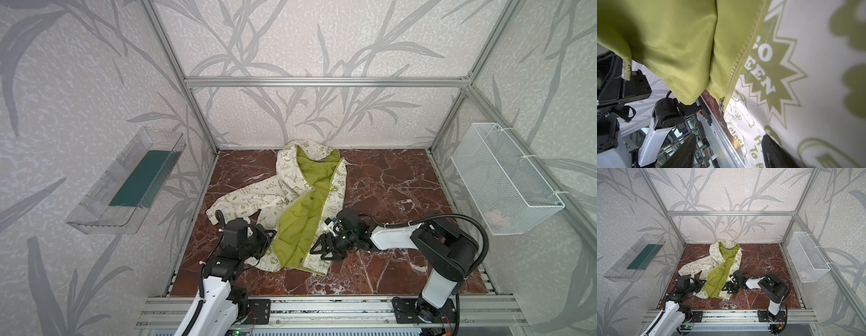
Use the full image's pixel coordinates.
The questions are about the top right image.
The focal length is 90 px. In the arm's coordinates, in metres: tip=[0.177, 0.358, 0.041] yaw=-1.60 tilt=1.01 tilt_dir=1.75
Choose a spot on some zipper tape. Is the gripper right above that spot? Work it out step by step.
Zipper tape: pixel (626, 69)
Where the gripper would land: (750, 122)
Error right in the image ≈ -0.134 m
Error up in the image ≈ 0.034 m
Image right, in the arm's axes = (cos(yaw), sin(yaw)) = (cos(-1.60), sin(-1.60)) = (-0.029, -1.000)
Image up, in the arm's axes = (-sin(yaw), cos(yaw)) = (1.000, -0.029)
Move = error right * image right + error up * image up = -0.134 * (-0.029, -1.000) + 0.034 * (1.000, -0.029) = (0.038, 0.133) m
New position = tip + move = (0.177, 0.358) + (0.038, 0.133) = (0.215, 0.491) m
Length of the move = sqrt(0.038^2 + 0.133^2) = 0.138 m
Lined up (within 0.02 m)? 0.138 >= 0.02, so no
